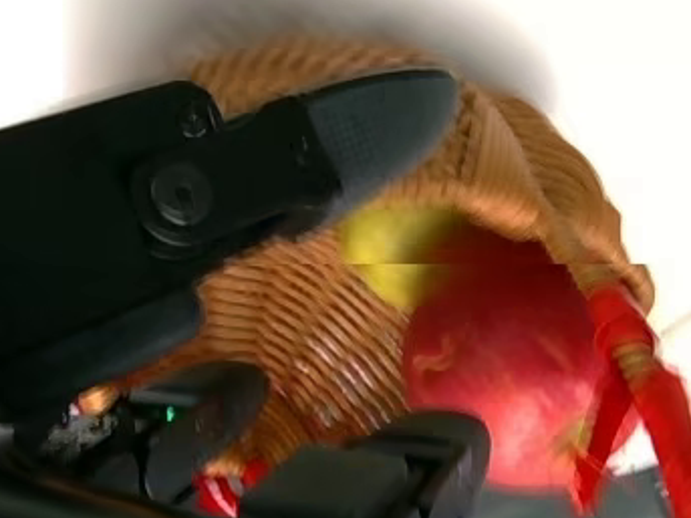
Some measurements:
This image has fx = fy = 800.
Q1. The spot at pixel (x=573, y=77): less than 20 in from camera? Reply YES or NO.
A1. YES

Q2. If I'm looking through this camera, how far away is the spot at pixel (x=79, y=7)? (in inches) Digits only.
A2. 9.0

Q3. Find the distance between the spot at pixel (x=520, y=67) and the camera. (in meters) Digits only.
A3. 0.297

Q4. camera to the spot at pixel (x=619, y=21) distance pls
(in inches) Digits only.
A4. 11.5

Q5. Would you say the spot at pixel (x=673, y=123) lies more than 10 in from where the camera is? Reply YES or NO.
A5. YES

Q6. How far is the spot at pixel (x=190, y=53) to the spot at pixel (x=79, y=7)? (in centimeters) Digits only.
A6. 3.6

